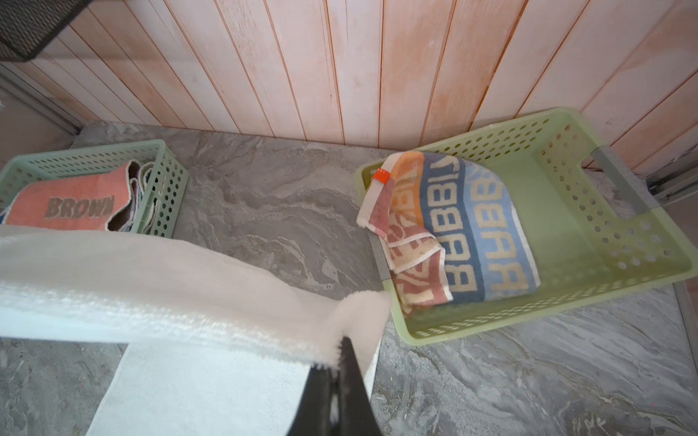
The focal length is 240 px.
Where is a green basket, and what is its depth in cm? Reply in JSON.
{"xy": [602, 256], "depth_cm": 30.4}
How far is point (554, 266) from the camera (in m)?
0.32
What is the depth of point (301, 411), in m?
0.06
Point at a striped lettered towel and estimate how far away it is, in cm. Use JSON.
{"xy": [437, 208], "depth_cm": 36.3}
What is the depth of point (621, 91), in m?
0.28
